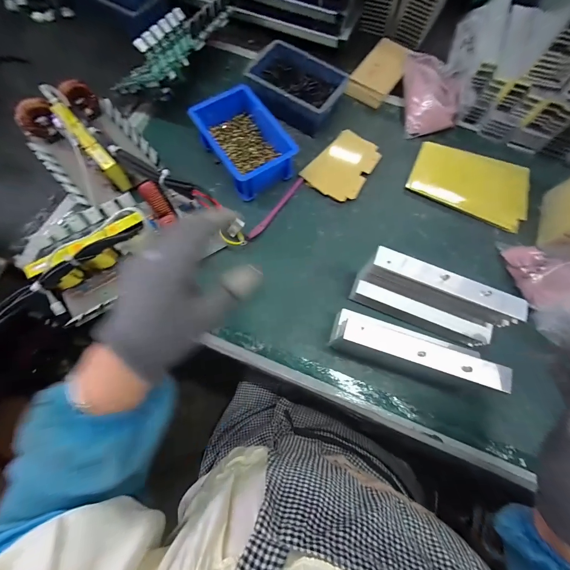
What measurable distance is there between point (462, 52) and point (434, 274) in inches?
14.98

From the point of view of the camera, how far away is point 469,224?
1.343ft

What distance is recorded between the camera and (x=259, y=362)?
34.9 centimetres

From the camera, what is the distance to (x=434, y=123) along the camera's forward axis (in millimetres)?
454

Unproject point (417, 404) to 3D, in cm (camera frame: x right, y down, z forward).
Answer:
(16.2, 14.7, 34.2)

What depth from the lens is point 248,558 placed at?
0.538 feet

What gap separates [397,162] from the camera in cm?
44.6

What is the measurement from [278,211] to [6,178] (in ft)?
1.391

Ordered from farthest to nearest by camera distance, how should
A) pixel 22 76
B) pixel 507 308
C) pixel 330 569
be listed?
pixel 22 76 → pixel 507 308 → pixel 330 569

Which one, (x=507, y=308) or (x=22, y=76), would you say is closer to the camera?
(x=507, y=308)

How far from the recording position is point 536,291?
36.4 cm

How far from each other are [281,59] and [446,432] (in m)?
0.596

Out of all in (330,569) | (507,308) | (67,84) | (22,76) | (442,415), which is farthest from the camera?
(22,76)

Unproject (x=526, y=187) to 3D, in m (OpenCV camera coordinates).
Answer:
(0.370, -0.149, 0.427)

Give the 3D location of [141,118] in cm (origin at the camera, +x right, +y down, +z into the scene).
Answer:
(-23.5, -27.2, 45.5)

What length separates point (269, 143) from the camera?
0.433 metres

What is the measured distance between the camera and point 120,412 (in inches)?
8.17

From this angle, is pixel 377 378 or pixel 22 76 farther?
pixel 22 76

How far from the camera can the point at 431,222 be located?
40.9 cm

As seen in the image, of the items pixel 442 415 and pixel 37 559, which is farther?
pixel 442 415

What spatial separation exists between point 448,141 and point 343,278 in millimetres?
321

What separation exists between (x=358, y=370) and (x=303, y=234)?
20.3cm

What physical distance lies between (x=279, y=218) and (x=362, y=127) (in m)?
0.232
